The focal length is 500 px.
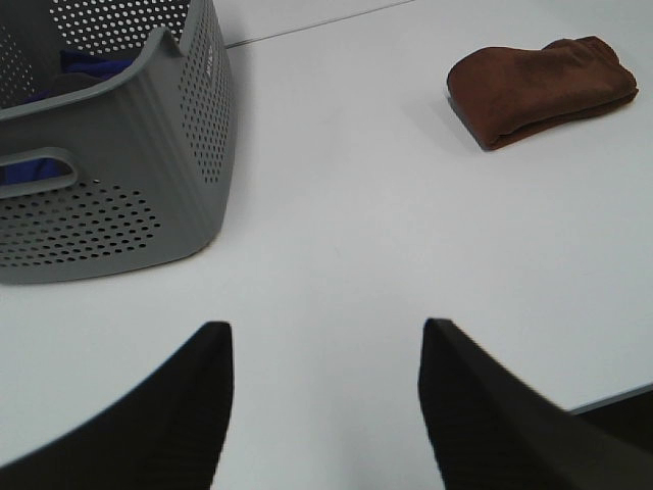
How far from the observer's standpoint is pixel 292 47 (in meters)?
0.671

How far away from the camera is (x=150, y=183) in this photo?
1.259 ft

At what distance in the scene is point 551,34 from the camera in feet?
2.011

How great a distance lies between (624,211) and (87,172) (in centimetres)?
43.3

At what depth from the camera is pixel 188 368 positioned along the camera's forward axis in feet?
0.302

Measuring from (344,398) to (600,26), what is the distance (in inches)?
21.31

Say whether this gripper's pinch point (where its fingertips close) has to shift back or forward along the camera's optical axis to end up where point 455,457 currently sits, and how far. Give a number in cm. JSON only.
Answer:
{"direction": "back", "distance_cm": 2.4}

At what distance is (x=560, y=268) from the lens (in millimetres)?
409

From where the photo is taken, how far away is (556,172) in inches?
18.70

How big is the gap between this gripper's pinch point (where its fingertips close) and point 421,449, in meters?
0.254

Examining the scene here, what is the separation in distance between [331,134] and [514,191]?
0.657 feet

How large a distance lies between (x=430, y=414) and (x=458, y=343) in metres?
0.021

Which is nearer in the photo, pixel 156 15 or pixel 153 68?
pixel 153 68

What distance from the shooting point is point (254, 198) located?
504 millimetres

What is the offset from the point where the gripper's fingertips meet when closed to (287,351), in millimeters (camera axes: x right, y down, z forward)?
(-29, 69, 273)

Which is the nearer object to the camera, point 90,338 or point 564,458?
point 564,458

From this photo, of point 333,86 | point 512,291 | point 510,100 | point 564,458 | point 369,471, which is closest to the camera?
point 564,458

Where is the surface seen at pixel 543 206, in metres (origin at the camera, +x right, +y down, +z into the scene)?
(0.195, -0.014, 0.451)

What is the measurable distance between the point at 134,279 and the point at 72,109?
7.42 inches

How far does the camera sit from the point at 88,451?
67 mm

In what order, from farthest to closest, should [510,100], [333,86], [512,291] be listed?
[333,86], [510,100], [512,291]

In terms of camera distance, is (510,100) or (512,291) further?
(510,100)

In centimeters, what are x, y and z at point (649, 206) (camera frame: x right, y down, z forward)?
(27.9, -1.4, 43.7)

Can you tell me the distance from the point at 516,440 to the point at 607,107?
538 millimetres

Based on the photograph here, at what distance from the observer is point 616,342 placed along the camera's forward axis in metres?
0.365

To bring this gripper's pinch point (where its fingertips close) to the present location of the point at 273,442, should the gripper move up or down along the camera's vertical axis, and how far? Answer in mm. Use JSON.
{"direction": "down", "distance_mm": 121}

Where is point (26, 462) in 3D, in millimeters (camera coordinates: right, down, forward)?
(-38, 31, 65)
